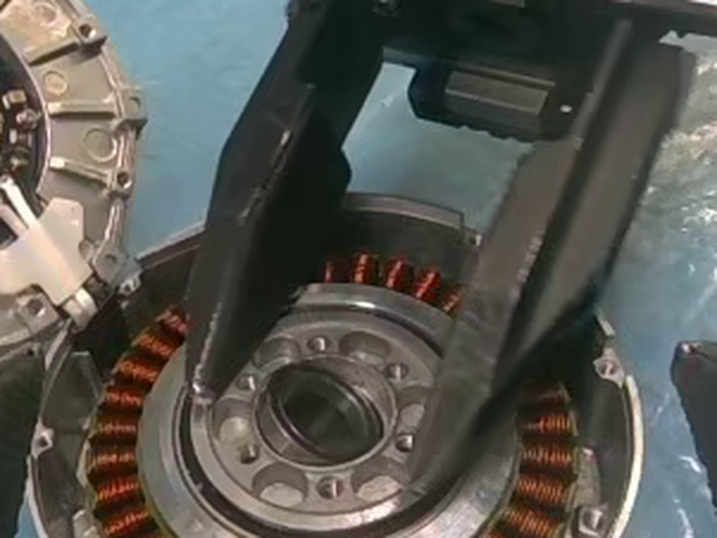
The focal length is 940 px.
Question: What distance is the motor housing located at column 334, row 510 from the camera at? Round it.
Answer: 5 in

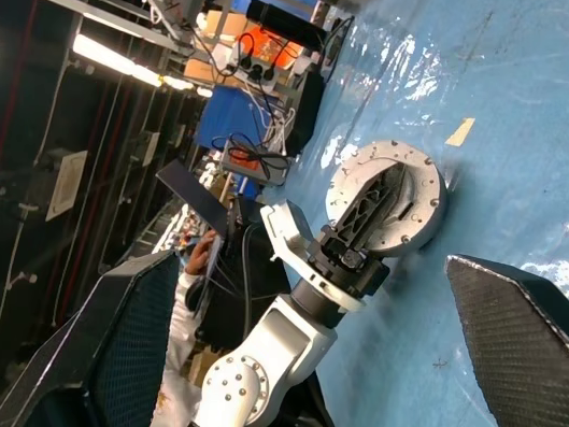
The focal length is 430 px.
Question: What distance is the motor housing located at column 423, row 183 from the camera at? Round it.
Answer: 12 in

